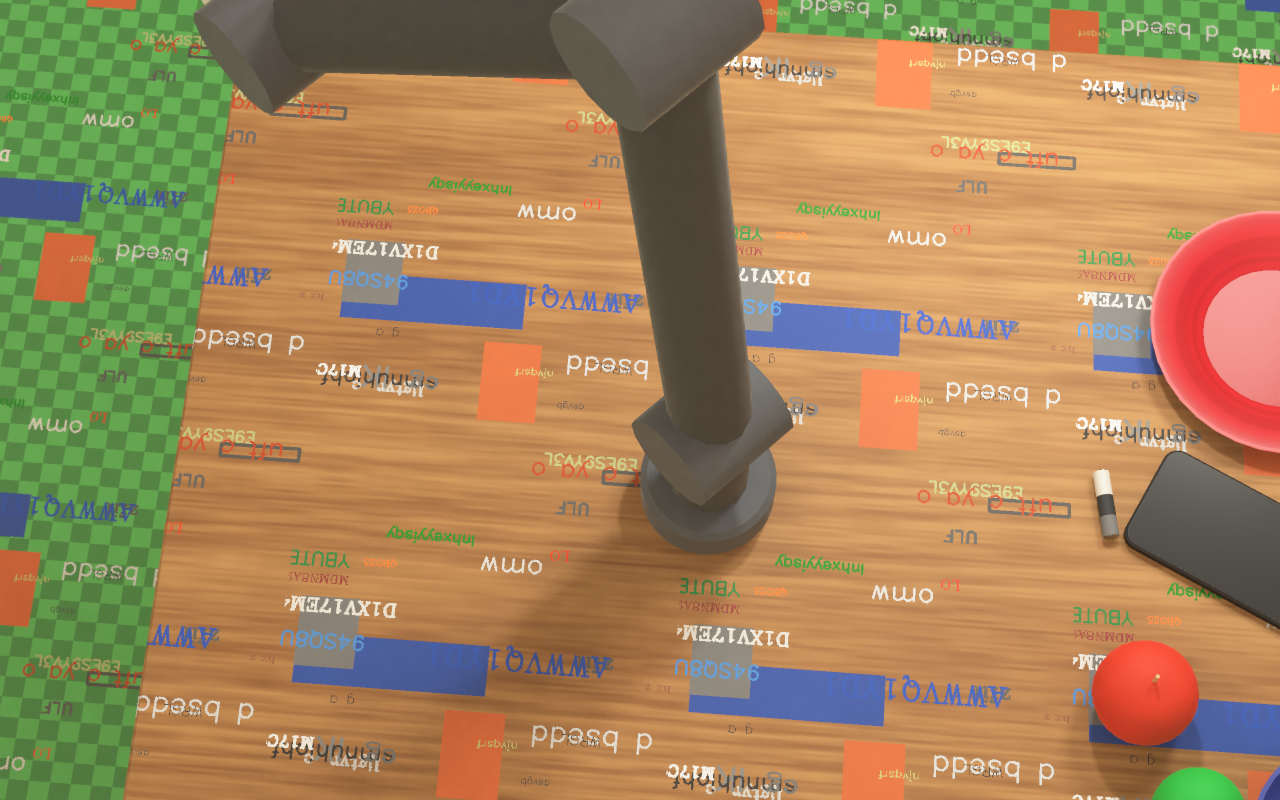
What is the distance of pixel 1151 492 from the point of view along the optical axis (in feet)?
5.128

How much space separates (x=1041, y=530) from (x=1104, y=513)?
0.041 meters

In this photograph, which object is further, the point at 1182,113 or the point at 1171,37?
the point at 1171,37

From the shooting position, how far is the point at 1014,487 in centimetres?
157.3

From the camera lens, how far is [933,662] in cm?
153.2

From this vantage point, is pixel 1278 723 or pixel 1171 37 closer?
pixel 1278 723

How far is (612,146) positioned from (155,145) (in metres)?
0.925

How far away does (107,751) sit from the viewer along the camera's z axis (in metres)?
2.234

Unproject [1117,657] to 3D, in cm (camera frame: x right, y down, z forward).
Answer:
(28.9, 15.6, 148.3)

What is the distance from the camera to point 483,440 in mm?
1585

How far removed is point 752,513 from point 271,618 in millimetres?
309

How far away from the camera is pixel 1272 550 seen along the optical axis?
1549 mm

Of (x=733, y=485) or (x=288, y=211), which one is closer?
(x=733, y=485)

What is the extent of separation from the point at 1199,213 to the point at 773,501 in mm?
356

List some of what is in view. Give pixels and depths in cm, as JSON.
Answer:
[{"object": "battery", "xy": [1106, 504], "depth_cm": 155.8}]

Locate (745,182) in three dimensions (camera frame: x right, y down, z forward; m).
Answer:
(0.071, -0.146, 1.651)

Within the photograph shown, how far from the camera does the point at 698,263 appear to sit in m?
1.237

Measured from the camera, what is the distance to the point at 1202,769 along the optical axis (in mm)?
1464
